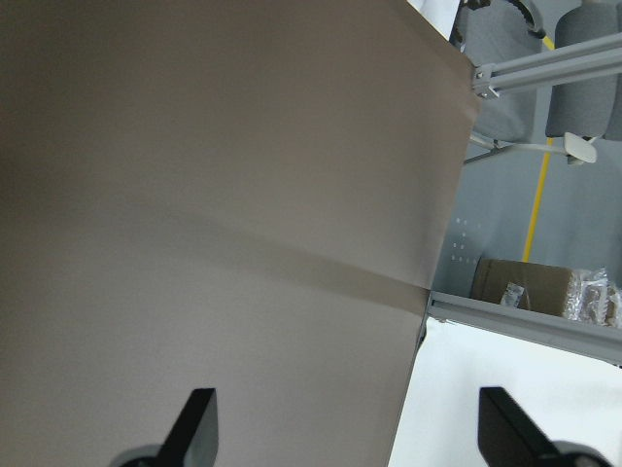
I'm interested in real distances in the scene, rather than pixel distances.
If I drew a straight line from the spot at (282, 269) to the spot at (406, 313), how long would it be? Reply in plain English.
Around 19 cm.
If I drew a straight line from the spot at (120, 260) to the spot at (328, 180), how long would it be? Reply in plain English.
Around 21 cm.
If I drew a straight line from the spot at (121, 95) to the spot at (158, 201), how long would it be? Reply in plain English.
Around 8 cm.
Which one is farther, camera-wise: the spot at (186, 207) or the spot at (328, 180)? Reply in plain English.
The spot at (328, 180) is deeper.
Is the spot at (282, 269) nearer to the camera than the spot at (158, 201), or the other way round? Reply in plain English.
That would be the spot at (158, 201).
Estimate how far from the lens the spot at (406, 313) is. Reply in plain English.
About 52 cm.
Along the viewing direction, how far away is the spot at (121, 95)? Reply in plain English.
Looks like 34 cm.
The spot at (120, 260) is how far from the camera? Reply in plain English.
I'd say 33 cm.
